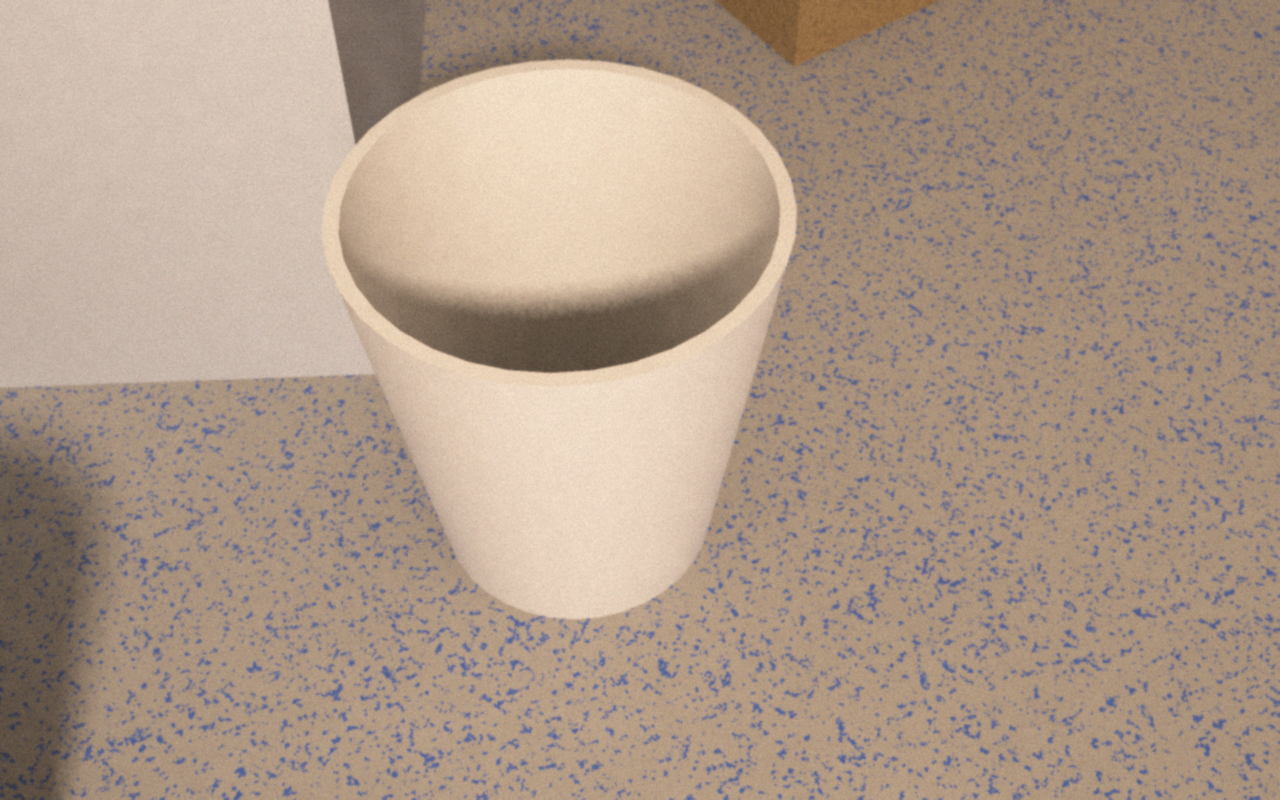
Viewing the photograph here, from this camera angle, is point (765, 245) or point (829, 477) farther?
point (829, 477)

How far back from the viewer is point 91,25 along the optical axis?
29.9 centimetres

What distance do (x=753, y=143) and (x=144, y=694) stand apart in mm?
169

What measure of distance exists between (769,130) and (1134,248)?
0.105 meters

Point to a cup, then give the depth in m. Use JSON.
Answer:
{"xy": [560, 278], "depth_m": 0.344}

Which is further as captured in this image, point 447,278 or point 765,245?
point 447,278

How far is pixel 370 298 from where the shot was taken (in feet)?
0.974

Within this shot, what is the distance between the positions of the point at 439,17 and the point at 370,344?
22.7 centimetres

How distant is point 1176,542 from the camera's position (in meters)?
0.347

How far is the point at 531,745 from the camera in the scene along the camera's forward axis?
31.6 centimetres

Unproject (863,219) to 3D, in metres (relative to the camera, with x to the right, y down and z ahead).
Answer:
(0.060, -0.048, 0.415)

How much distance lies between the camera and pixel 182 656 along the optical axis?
1.081 ft

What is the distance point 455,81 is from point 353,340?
86mm

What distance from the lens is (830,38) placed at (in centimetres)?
45.7

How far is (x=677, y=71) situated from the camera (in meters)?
0.456

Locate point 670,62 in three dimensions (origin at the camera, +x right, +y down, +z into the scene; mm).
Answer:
(9, -100, 459)

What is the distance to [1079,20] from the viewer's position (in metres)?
0.471

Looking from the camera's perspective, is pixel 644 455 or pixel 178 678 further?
pixel 178 678
